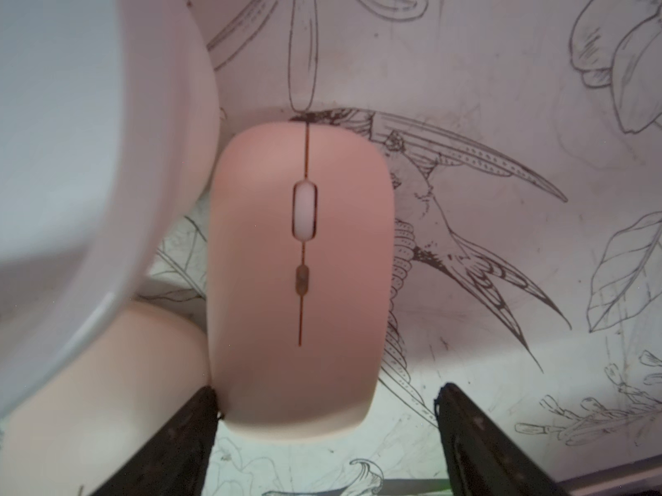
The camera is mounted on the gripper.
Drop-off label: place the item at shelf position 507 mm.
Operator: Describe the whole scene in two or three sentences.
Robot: A pale pink computer mouse lies on a light surface printed with line drawings of birds and plants. Large, smooth, pale rounded shapes fill the left side of the view. Two dark gripper fingertips reach in from the bottom edge.
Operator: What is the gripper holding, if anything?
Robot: Nothing appears to be held
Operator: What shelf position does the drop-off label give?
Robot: 507 mm
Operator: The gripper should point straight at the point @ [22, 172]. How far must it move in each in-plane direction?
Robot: The move is 6.7 cm to the left and 7.4 cm up.
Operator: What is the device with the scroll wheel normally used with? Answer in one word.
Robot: Computer
